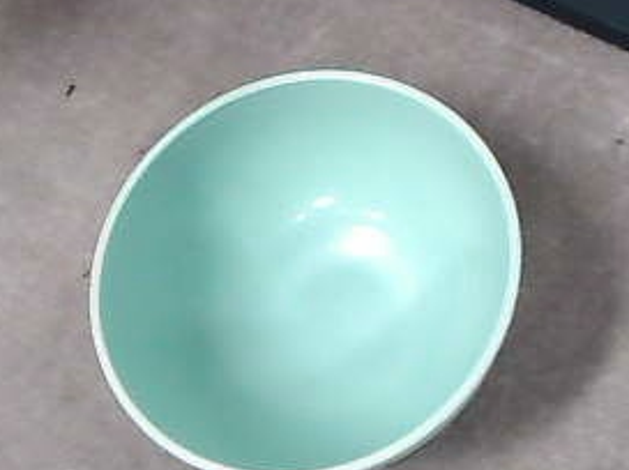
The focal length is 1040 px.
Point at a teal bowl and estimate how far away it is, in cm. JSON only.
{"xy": [302, 277], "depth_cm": 33.8}
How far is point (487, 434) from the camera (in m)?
0.307
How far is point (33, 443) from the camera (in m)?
0.355
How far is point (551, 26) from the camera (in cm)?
33.8
